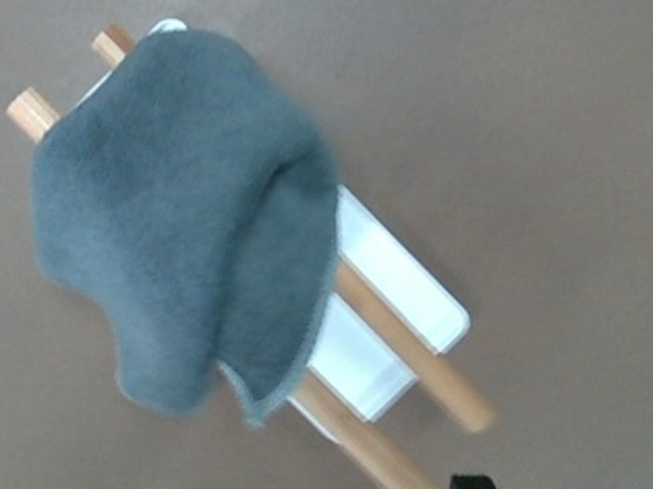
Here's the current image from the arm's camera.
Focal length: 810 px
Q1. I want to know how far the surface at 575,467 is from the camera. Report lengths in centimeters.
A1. 48.9

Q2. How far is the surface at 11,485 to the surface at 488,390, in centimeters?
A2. 27.8

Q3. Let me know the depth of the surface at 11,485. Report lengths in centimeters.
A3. 45.4

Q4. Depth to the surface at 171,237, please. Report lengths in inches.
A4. 11.6

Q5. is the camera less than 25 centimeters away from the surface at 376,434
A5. no

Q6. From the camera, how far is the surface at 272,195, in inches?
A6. 12.9

